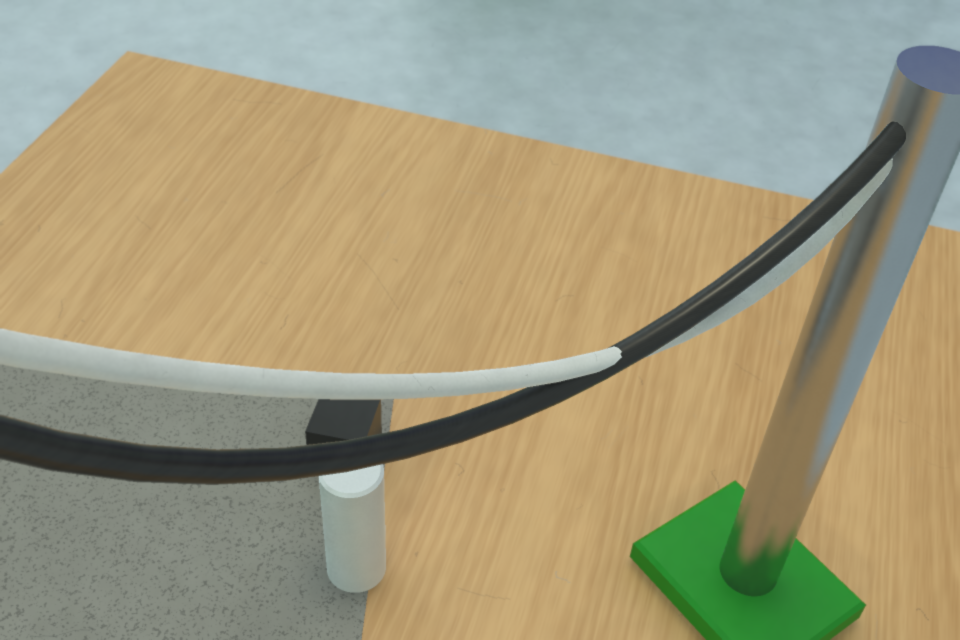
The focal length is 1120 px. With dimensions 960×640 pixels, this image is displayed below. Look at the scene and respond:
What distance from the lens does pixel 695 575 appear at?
19.65 inches

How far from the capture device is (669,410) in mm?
589

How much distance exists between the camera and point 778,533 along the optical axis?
0.459 meters

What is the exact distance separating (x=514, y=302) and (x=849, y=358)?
27.9 cm

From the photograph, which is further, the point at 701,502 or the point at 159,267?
the point at 159,267

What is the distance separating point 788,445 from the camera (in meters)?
0.424

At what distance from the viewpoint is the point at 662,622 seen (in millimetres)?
500

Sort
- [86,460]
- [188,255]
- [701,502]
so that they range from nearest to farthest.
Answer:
[86,460], [701,502], [188,255]

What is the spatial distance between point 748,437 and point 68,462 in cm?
43.3

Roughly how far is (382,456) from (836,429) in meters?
0.217

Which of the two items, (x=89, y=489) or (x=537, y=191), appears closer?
(x=89, y=489)

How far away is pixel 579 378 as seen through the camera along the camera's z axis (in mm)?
300

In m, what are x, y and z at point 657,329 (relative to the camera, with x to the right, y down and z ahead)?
(0.049, 0.003, 0.312)

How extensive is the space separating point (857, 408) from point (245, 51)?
5.408 feet

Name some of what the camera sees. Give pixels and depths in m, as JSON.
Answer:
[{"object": "cylinder", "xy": [354, 527], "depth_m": 0.465}]

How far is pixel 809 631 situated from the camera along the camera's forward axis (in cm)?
48.2

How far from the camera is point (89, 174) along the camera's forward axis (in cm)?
70.8

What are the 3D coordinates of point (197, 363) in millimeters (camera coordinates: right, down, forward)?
(-54, 8, 214)
